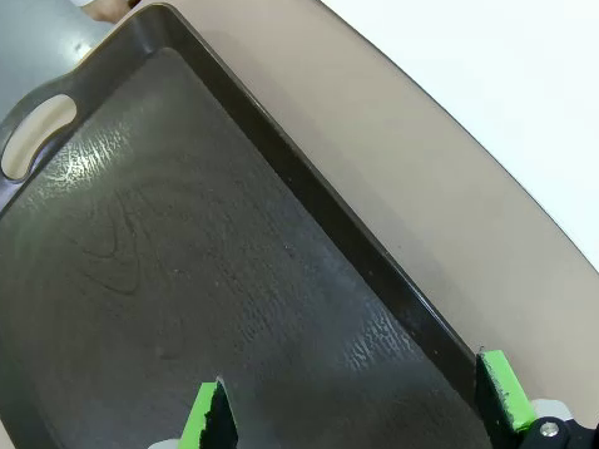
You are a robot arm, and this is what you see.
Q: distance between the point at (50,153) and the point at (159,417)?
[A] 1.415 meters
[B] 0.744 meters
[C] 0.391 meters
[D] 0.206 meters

D

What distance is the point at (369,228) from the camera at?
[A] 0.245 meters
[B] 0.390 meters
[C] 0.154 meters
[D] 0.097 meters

A

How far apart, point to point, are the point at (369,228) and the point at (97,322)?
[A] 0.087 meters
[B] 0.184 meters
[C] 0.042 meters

B

